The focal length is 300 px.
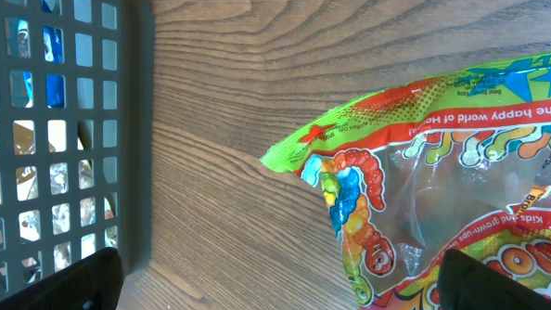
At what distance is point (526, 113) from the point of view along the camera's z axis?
11.1cm

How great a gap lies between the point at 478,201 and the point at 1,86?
0.305 m

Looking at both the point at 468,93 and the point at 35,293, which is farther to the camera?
the point at 468,93

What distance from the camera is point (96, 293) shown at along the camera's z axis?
78mm

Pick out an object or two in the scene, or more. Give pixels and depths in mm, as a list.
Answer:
- bag [442, 177]: 126 mm

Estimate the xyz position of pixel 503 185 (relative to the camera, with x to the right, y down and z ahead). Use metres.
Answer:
(0.092, 0.012, 0.120)

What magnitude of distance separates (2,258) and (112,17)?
22.2 cm

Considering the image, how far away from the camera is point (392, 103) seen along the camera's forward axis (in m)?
0.129

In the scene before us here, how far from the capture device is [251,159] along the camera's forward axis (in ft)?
0.839

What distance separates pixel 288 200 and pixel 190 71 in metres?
0.161

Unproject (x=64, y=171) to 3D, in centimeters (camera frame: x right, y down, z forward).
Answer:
(-18.4, 1.4, 26.2)

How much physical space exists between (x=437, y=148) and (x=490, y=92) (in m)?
0.028

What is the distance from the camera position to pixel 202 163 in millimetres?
295

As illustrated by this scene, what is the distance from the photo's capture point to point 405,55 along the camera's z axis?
0.177 m

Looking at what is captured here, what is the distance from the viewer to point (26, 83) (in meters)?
0.230

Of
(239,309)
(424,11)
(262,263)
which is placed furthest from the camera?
(239,309)

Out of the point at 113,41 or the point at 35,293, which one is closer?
the point at 35,293

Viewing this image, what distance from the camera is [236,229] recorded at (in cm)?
27.4
